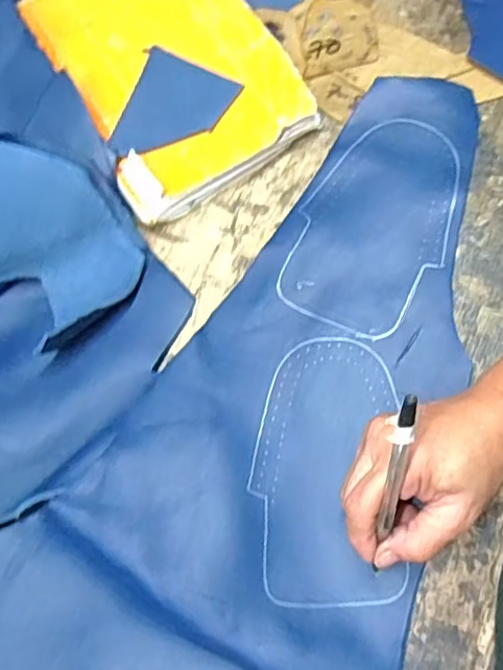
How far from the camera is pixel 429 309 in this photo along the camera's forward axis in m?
0.39

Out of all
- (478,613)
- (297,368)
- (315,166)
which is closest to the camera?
(478,613)

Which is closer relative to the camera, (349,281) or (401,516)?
(401,516)

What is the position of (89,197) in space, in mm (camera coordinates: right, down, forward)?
(-98, -85, 409)

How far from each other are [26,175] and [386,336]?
0.788 feet

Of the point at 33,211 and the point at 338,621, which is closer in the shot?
the point at 338,621

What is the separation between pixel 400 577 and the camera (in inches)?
13.38

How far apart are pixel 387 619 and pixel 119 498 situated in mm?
166

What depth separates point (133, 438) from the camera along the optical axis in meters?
0.37

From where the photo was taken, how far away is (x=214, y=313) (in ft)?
1.34

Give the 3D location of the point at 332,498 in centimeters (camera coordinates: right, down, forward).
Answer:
(5.0, 9.9, 35.9)

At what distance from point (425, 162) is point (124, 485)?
0.945 ft

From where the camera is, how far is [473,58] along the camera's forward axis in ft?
1.45

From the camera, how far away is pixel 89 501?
0.35 metres

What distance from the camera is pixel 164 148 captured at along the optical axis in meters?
0.43

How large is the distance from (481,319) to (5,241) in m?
0.30

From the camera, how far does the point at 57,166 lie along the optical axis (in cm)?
39.8

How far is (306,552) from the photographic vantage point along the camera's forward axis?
13.77 inches

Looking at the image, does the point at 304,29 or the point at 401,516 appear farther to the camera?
the point at 304,29

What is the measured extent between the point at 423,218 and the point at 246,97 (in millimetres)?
148

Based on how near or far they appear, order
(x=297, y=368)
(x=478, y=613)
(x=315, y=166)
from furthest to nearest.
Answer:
(x=315, y=166) > (x=297, y=368) > (x=478, y=613)

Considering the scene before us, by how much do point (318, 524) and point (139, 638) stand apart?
114 millimetres

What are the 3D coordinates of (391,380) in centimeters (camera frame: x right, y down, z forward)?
(9.0, 2.9, 37.6)
